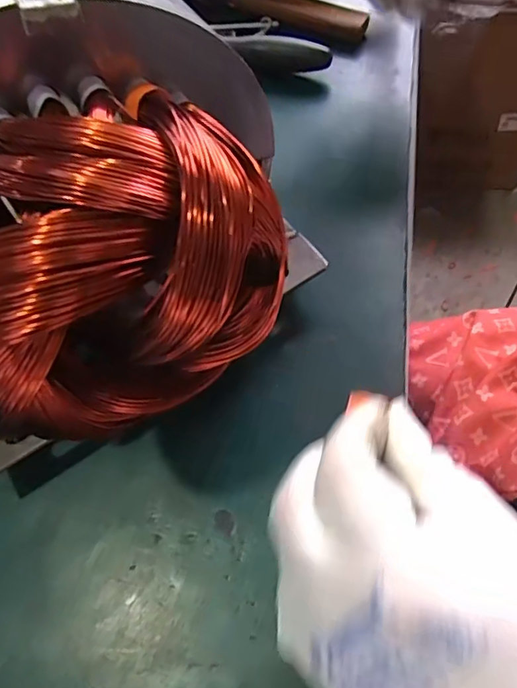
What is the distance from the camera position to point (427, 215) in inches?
47.33

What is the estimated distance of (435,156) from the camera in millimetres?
1261

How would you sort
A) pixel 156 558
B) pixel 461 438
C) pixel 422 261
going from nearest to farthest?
pixel 156 558, pixel 461 438, pixel 422 261

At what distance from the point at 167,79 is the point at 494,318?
38.8 cm

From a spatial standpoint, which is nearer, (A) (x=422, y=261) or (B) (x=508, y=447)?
(B) (x=508, y=447)

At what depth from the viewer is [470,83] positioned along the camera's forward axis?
3.131 ft

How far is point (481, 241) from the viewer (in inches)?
46.85

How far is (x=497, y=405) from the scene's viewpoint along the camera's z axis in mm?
406

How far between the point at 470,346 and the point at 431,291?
2.385ft

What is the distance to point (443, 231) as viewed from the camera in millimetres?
1196

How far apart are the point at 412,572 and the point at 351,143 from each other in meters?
0.32

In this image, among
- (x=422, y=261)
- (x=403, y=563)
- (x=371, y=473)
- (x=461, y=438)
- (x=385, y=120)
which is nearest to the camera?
(x=403, y=563)

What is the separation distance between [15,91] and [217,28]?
0.32 metres

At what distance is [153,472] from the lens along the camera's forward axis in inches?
10.74

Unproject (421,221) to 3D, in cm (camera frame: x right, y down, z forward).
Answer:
(38.8, -29.1, 119.4)

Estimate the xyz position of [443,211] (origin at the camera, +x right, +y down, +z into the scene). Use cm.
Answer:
(45.0, -32.2, 120.9)

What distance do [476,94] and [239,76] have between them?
1.01 meters

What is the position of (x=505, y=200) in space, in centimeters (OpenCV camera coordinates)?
(63.3, -36.9, 125.9)

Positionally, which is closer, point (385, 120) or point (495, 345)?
point (385, 120)

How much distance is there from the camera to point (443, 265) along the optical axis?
117.5cm

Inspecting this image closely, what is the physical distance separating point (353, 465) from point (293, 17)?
1.227ft

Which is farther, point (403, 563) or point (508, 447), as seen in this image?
point (508, 447)

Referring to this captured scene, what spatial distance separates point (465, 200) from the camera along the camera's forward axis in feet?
4.09
